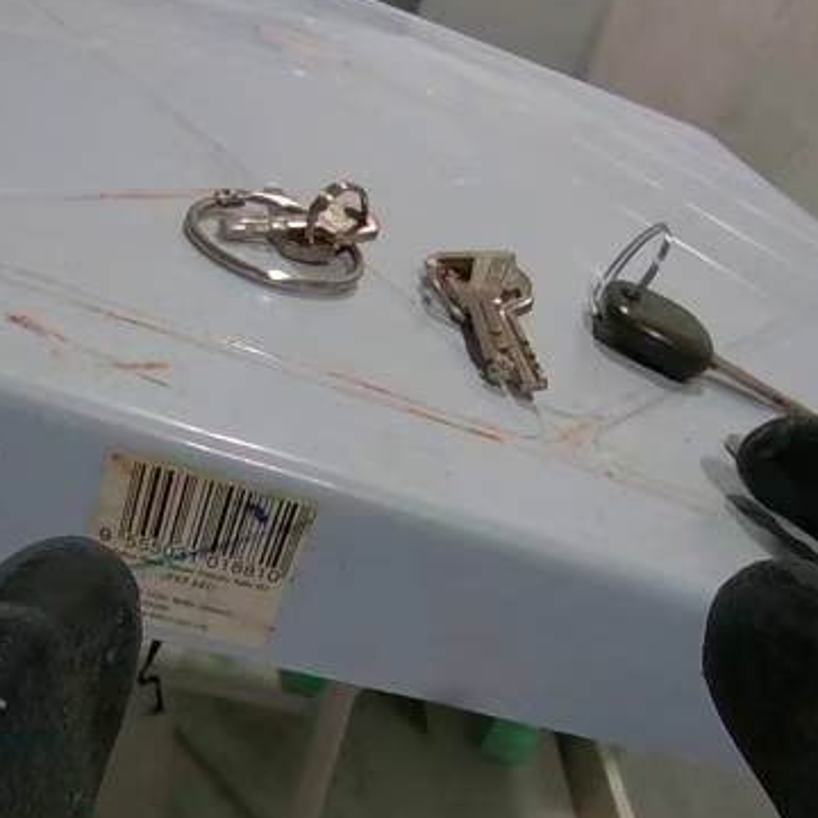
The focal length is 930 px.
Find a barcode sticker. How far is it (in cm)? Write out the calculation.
Pixel: (210, 544)
Opposite edges: (96, 524), (288, 578)
Apparent size = √((288 - 96)² + (578 - 524)²) = 199 px
Physical size ≈ 3.4 cm
Depth = focal length · physical size / apparent size = 930 · 3.4 / 199 = 15.9 cm
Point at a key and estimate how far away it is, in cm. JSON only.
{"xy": [482, 287], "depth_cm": 23.4}
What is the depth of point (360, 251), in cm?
23.3
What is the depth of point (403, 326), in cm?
21.6
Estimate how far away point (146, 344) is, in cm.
16.8
